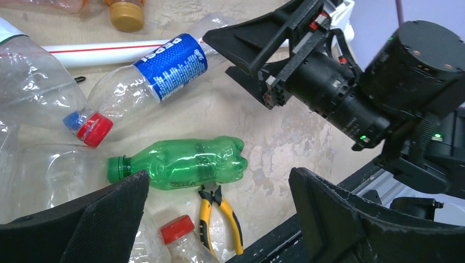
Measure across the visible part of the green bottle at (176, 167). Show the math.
Actual span: about 5.6 cm
Opposite edges: (174, 140), (179, 188)
Apparent span = sqrt((179 - 174)^2 + (188 - 140)^2) = 48 px
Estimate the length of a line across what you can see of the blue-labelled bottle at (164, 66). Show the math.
Actual span: about 5.2 cm
Opposite edges: (154, 50), (178, 89)
Apparent span = sqrt((178 - 154)^2 + (89 - 50)^2) = 46 px
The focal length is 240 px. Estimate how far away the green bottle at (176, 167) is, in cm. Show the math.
Depth = focal length * actual span / apparent span = 240 * 5.6 / 48 = 28.0 cm
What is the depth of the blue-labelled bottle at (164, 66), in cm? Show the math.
Depth = focal length * actual span / apparent span = 240 * 5.2 / 46 = 27.1 cm
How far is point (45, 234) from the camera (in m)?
0.062
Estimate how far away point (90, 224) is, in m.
0.082
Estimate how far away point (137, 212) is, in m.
0.126
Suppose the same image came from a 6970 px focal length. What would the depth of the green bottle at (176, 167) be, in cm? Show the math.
Depth = focal length * actual span / apparent span = 6970 * 5.6 / 48 = 813.2 cm
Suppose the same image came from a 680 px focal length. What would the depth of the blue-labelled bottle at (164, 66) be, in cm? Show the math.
Depth = focal length * actual span / apparent span = 680 * 5.2 / 46 = 76.9 cm
